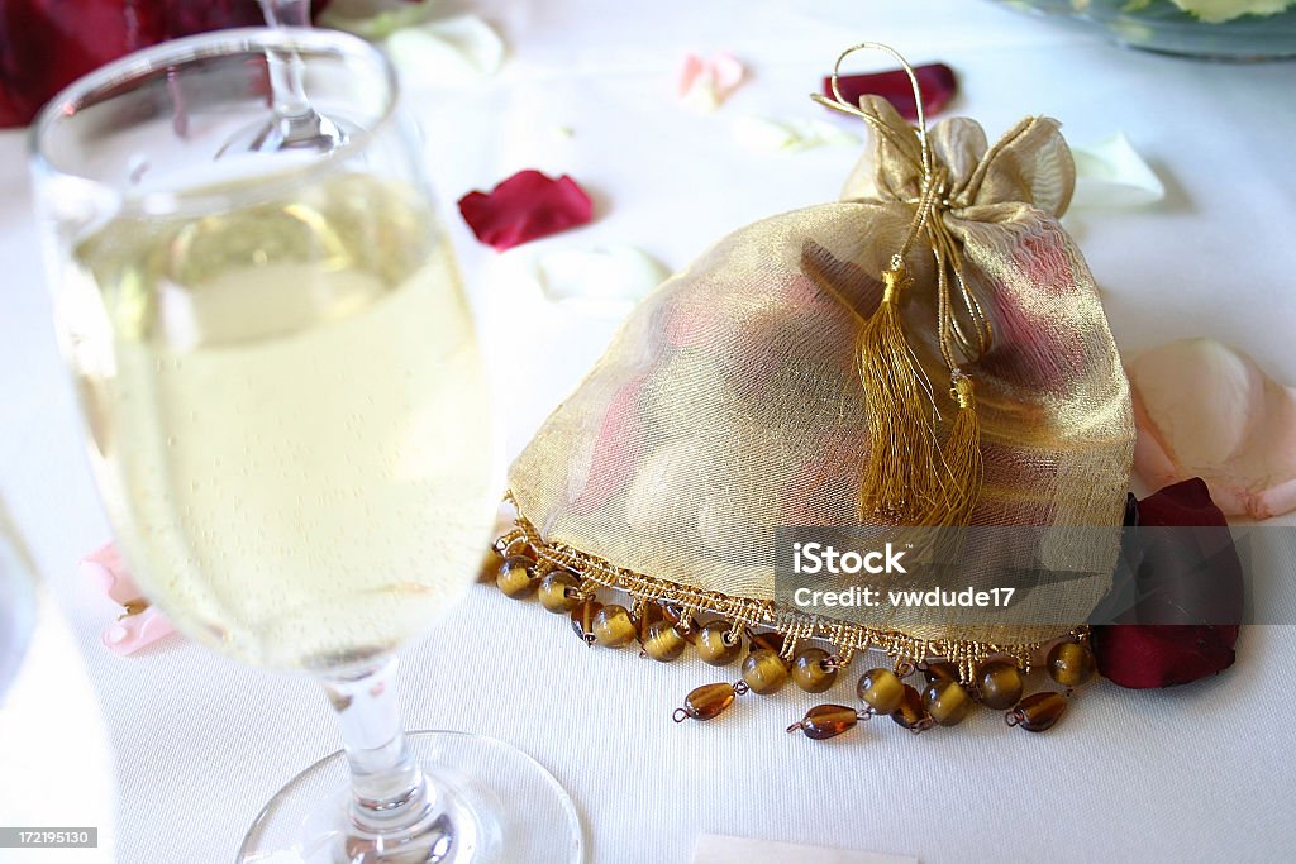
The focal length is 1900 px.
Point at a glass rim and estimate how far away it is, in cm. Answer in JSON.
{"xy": [191, 56], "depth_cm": 31.3}
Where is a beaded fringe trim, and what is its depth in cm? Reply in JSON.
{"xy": [766, 611], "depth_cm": 39.4}
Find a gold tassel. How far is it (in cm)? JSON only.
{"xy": [896, 413], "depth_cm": 39.5}
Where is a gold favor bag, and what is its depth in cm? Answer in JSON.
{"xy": [839, 394], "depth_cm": 40.5}
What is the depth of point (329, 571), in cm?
29.7
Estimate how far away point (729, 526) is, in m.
0.394
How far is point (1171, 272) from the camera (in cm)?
49.6
